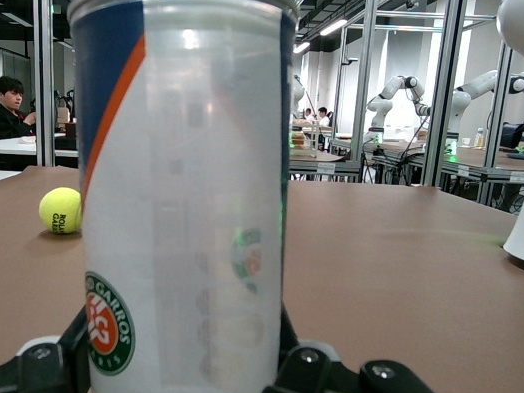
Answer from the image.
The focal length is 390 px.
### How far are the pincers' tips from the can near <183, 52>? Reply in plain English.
I'd put it at 11.7 centimeters.

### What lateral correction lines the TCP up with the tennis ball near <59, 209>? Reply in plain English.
20.5 centimeters left, more or less.

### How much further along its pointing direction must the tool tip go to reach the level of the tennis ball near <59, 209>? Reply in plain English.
38.7 centimeters or so.

